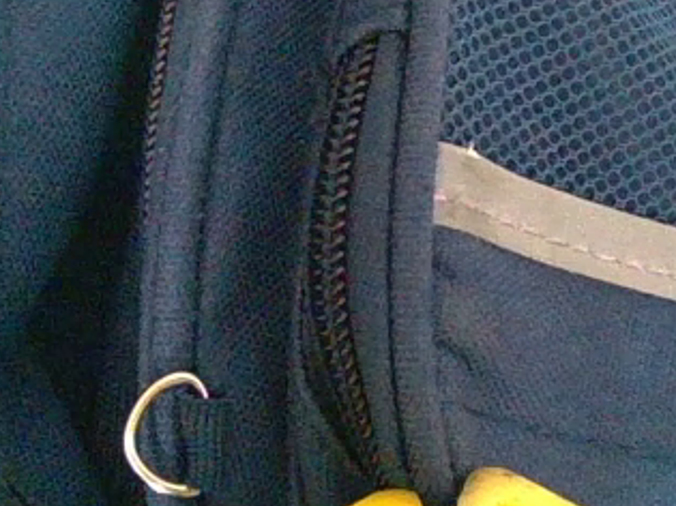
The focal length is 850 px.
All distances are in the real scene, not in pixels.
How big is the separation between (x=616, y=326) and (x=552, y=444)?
0.058ft

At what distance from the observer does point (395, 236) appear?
0.305ft

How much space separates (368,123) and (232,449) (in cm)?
4.2

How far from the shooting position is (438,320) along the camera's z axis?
100 mm

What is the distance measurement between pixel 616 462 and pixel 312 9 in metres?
0.072

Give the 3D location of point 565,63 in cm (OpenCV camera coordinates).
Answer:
(3.0, -2.5, 10.7)

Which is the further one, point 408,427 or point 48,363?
point 48,363

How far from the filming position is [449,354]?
0.101 m

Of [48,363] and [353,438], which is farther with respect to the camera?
[48,363]

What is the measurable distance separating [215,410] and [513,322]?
37 millimetres

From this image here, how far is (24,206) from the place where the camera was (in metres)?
0.116

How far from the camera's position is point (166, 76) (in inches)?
4.17

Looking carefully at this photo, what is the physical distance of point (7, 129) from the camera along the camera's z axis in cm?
11.4

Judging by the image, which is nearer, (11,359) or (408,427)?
(408,427)

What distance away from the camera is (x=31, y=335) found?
0.385 ft

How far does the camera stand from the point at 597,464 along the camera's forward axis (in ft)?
0.361

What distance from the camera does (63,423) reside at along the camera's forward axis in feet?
0.382

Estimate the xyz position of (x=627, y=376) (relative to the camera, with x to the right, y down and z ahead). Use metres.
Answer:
(0.039, 0.017, 0.111)

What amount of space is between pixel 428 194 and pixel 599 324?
0.033 metres

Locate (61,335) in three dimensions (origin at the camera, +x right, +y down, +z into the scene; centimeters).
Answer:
(-3.7, 1.1, 12.0)
